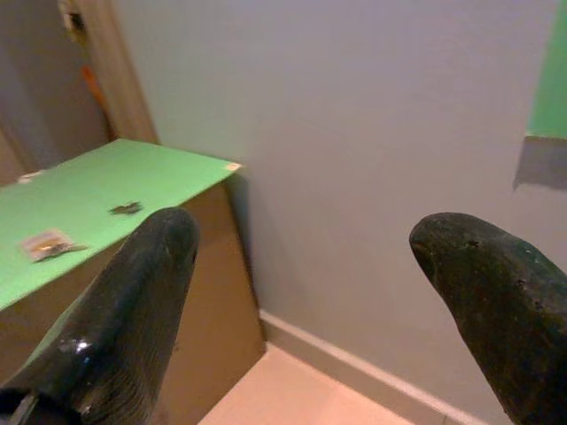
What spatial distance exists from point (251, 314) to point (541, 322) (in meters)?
0.807

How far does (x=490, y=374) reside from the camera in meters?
0.077

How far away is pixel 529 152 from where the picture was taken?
0.368 meters

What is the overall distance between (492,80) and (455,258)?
1.154 feet

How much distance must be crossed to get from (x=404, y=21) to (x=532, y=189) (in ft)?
0.743

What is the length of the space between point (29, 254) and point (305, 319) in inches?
21.46

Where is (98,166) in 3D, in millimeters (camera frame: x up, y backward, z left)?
(94, -789, 407)

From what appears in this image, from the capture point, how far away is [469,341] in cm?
8.3

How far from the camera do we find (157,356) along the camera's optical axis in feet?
0.232

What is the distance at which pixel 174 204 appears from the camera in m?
0.563

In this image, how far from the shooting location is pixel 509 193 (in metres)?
0.401

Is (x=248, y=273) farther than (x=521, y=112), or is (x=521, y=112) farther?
(x=248, y=273)

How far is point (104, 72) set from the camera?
1034mm

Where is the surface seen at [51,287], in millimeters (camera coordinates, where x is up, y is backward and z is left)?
(-100, -455, 295)

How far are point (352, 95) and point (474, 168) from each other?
6.86 inches

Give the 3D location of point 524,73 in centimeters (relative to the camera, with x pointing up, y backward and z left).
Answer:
(12.7, -33.8, -22.6)

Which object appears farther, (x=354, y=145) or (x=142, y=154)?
(x=142, y=154)

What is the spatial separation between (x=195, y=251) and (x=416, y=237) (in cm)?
6.1

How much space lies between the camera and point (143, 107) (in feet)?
3.277

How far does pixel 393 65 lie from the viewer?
0.414 m

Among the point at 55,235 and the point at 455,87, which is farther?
the point at 55,235

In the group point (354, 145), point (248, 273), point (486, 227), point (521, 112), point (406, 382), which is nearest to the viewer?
point (486, 227)

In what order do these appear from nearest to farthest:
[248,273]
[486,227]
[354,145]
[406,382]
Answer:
[486,227], [354,145], [406,382], [248,273]
